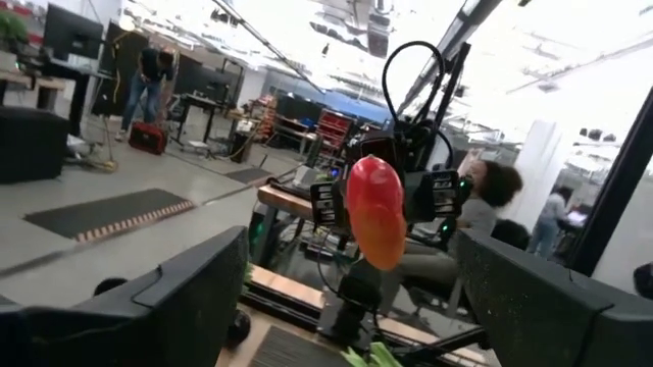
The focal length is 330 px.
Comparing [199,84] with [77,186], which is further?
[199,84]

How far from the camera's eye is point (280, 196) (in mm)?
1773

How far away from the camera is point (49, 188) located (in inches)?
113.89

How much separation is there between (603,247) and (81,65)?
181.81 inches

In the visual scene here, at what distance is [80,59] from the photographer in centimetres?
356.4

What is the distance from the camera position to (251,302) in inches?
28.48

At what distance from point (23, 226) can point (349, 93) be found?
4.278 meters

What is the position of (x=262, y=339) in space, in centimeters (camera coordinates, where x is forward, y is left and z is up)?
(63.1, 12.6, -29.6)

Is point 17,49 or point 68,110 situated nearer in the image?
point 17,49

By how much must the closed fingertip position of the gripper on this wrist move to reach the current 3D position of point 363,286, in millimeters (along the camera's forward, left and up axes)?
(561, -61, -186)

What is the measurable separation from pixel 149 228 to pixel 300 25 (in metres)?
3.908

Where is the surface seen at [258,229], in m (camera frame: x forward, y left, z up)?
(2.120, 0.448, -0.281)

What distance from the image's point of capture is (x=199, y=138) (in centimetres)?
569.2

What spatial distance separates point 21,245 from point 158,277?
9.020 feet

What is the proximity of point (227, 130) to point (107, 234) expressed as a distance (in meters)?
3.491

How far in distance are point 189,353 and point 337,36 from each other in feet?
18.102

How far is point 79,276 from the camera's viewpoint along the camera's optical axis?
1933 mm

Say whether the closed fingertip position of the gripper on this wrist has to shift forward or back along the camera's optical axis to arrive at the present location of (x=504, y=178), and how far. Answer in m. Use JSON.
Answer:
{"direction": "forward", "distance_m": 1.626}

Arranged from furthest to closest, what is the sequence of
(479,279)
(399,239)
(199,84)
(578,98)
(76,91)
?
(199,84) > (578,98) > (76,91) > (399,239) > (479,279)

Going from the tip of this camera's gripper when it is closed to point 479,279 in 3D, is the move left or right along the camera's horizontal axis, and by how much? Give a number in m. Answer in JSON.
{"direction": "right", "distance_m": 0.032}

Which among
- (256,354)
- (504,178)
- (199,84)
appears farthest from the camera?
(199,84)

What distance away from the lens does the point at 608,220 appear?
582 millimetres

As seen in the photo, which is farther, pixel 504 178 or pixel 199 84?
pixel 199 84

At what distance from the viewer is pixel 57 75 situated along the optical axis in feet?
11.289

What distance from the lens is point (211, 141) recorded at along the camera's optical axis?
5.712m

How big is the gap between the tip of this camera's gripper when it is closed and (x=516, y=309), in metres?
0.048

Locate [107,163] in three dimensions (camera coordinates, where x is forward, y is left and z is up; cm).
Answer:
(374.6, 252.9, 25.7)
